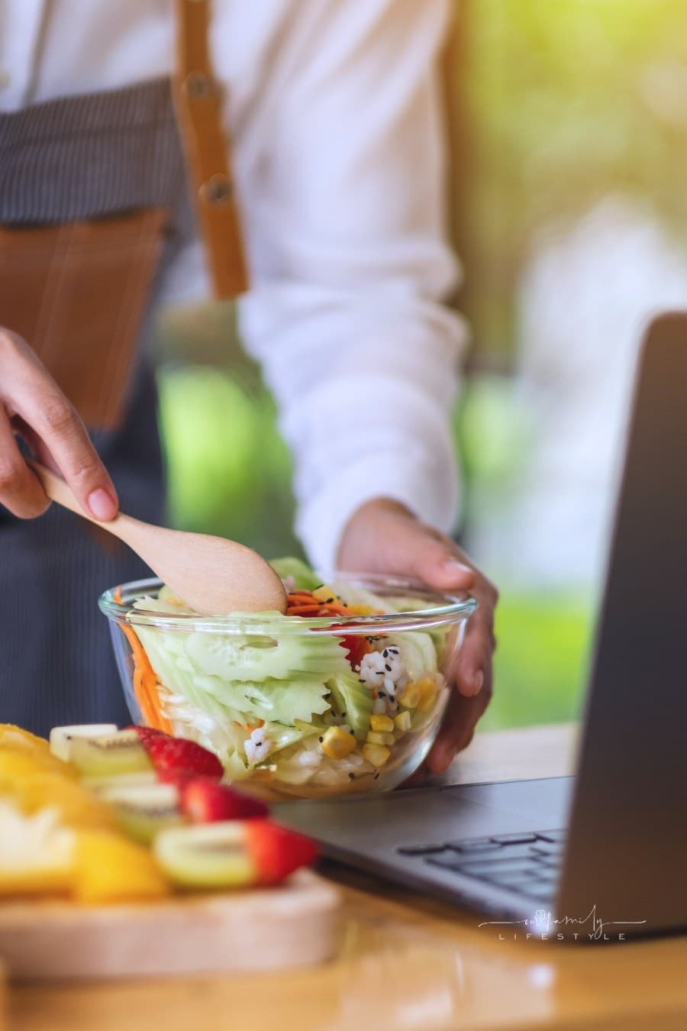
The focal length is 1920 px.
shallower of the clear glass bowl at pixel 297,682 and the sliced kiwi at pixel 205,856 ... The sliced kiwi
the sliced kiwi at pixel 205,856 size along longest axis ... 0.042 meters
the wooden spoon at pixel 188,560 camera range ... 1.062 meters
